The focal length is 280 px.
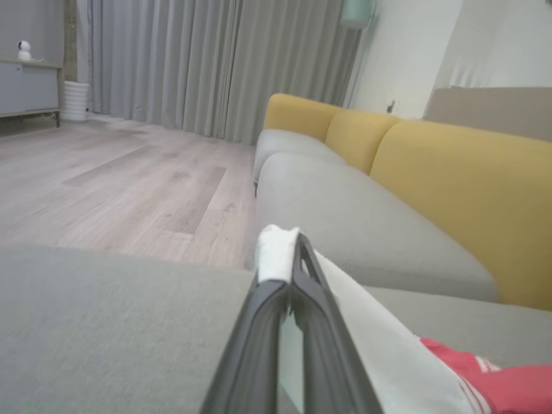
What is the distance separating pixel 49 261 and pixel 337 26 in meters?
3.798

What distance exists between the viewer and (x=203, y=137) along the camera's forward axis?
133.92 inches

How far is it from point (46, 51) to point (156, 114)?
116.4 centimetres

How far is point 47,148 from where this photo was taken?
1886mm

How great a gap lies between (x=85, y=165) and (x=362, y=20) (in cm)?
277.2

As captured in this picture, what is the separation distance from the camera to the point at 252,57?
335.3 cm

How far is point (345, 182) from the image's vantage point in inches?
42.93

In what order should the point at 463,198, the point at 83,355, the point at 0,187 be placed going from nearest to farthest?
the point at 83,355, the point at 463,198, the point at 0,187

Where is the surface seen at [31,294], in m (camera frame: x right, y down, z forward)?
(-0.258, 0.092, 0.292)

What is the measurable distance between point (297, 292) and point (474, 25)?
215.9 cm

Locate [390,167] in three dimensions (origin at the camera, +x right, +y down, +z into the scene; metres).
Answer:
(0.578, -0.203, 1.405)

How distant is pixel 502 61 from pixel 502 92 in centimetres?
56.6

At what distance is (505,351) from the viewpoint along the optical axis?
0.329 m

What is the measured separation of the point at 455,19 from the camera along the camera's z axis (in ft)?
5.178

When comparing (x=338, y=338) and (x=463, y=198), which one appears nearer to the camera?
(x=338, y=338)

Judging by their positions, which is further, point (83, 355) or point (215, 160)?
point (215, 160)

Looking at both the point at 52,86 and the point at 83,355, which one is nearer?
the point at 83,355

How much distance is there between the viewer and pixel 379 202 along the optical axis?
922mm

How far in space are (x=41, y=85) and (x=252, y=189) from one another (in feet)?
5.928

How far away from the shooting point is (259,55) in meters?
3.349

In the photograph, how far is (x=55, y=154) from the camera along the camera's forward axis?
1799mm

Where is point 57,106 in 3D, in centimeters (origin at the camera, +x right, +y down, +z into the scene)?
(-183.0, -84.8, 239.2)

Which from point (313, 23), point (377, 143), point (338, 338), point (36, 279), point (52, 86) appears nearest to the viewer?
point (338, 338)
